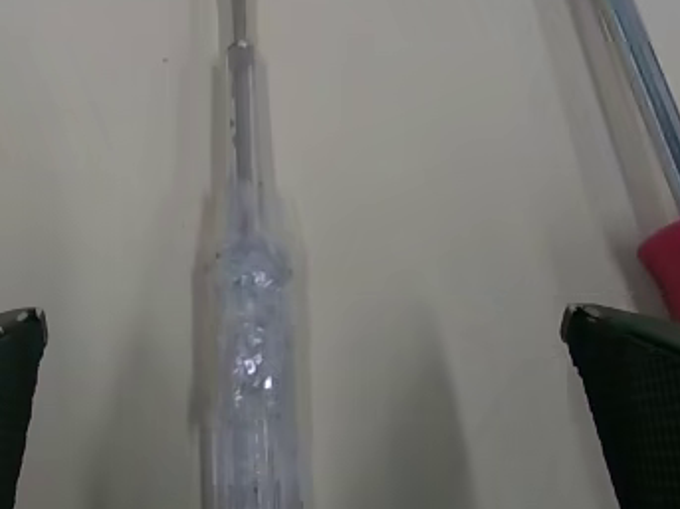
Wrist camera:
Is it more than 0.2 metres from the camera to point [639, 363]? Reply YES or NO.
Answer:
NO.
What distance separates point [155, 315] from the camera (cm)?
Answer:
From the viewpoint of this photo, point [155, 315] is 13.5 centimetres away.
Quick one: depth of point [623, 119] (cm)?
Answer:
Point [623, 119] is at a depth of 15.8 centimetres.
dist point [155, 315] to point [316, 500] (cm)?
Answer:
Measured in 3D, the distance from point [155, 315] to point [316, 500] is 4.2 centimetres.
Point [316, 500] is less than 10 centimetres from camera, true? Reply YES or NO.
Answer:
NO.
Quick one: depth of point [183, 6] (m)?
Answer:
In this image, the depth of point [183, 6] is roughly 0.153 metres.
